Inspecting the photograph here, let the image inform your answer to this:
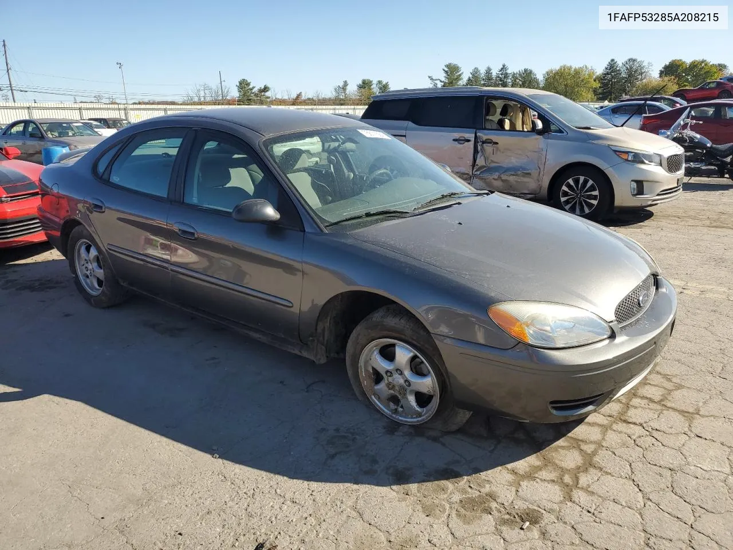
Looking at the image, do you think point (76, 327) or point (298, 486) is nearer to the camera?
point (298, 486)

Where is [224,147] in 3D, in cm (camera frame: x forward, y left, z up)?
(374, 95, 85)

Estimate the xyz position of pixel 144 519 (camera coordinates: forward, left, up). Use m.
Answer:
(2.44, 0.97, -1.07)

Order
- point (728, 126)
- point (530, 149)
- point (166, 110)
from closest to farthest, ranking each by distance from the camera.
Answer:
point (530, 149) < point (728, 126) < point (166, 110)

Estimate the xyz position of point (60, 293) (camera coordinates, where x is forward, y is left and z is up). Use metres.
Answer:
(5.26, 2.89, -0.18)

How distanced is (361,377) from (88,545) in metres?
1.50

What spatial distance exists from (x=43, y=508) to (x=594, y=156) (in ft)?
23.2

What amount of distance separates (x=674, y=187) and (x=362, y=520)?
702 cm

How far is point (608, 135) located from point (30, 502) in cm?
745

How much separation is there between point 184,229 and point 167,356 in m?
0.92

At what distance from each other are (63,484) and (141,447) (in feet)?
1.26

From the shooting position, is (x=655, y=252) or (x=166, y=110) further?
(x=166, y=110)

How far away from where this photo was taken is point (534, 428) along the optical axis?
9.99 ft

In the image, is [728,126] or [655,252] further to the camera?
[728,126]

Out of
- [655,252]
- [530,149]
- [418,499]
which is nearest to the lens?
[418,499]

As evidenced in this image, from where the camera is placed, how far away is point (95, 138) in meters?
14.2

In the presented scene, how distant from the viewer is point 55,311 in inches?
189

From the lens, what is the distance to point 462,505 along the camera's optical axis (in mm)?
2473

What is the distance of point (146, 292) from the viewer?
14.0 feet

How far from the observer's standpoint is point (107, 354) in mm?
3992

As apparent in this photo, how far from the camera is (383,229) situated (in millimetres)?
3203

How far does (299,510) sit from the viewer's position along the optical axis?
2465mm

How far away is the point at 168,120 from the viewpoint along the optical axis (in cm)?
423
